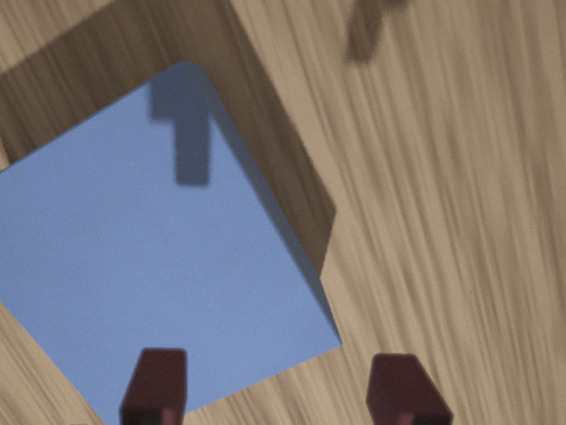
Operator: Relative to my fingertips, how far to the side is the box @ 147,248?
Robot: 4.0 centimeters left, roughly.
Operator: How far across, left or right, is the point at 80,117 from the jaws?
Robot: Around 7.8 centimeters left.
Operator: What horizontal-and-vertical displacement aligns the gripper with the point at 279,392?
Robot: Needs 1.1 centimeters right and 9.5 centimeters down to point at the point at 279,392.
Operator: In the tool frame, what's the up-or-down component of the offset to the box @ 147,248 from the tool axis?
Robot: It's 1.2 centimeters up.
Operator: How far forward of the tool tip is the box @ 147,248, along the tool axis?
Robot: 4.7 centimeters.
